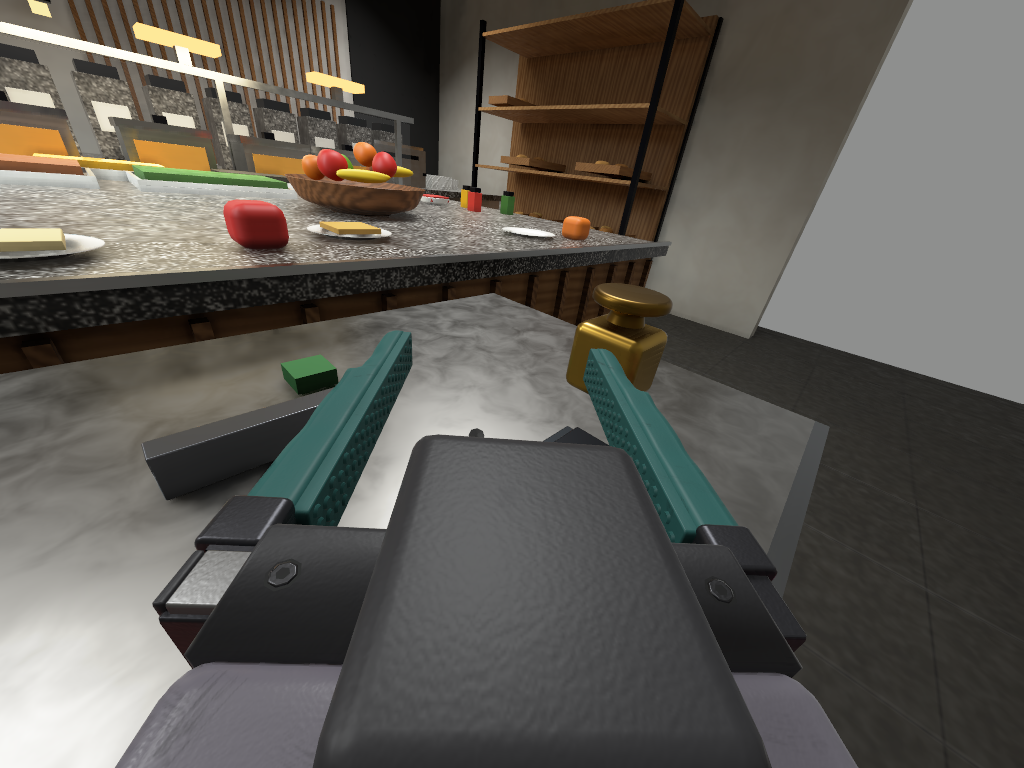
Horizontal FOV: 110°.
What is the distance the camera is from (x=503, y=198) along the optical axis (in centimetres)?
260.3

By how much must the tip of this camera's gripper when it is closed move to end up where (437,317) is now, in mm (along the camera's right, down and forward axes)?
(-163, -138, 647)

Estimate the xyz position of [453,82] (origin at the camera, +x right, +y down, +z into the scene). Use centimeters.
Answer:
(-87.5, -451.1, 539.0)

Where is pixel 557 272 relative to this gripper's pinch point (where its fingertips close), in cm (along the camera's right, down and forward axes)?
(20.1, -46.7, 138.3)

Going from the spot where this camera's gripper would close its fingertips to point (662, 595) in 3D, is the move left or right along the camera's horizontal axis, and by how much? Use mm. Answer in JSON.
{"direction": "right", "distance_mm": 19}

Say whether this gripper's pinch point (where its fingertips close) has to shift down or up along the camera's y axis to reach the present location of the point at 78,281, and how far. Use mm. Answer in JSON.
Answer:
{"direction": "up", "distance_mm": 146}

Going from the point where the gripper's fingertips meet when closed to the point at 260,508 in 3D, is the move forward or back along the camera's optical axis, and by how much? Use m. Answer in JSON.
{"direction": "back", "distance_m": 0.098}

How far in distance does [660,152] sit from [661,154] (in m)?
0.023

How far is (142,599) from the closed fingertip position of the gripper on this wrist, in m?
0.321

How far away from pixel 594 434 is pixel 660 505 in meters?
0.412

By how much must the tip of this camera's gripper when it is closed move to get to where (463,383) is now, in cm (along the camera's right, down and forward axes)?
(-7.2, 1.2, 40.6)

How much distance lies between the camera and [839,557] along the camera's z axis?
4.662 feet

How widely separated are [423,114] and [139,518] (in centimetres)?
690.3

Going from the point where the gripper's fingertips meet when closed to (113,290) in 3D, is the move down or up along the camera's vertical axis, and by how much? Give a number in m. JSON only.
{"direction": "up", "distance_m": 0.142}

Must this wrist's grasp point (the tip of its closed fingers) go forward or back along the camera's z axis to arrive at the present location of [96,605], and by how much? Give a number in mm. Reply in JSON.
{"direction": "forward", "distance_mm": 83}

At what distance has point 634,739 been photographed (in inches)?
0.96

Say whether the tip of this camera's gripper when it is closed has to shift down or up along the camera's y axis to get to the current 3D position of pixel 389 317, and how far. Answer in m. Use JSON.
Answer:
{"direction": "up", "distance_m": 0.131}

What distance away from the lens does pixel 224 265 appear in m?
0.769

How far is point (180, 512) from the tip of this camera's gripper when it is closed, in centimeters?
35.1

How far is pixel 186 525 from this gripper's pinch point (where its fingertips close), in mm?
338
